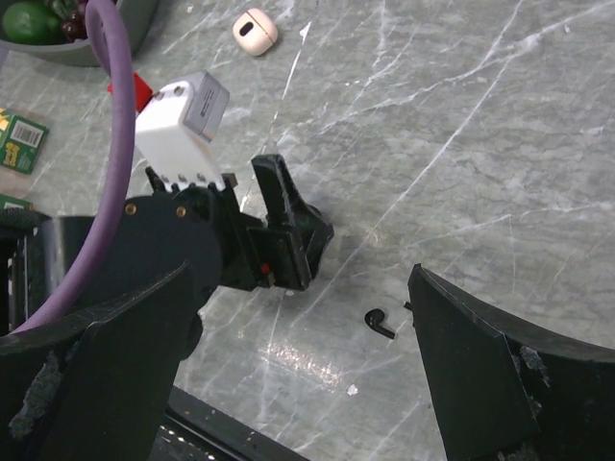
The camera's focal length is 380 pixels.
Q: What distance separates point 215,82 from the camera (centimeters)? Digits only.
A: 23
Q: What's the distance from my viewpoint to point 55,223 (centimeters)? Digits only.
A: 14
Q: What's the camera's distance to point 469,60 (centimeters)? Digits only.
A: 37
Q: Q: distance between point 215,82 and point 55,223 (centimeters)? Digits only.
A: 14
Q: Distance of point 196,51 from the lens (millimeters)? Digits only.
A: 475
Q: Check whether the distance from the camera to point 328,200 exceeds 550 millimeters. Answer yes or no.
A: No
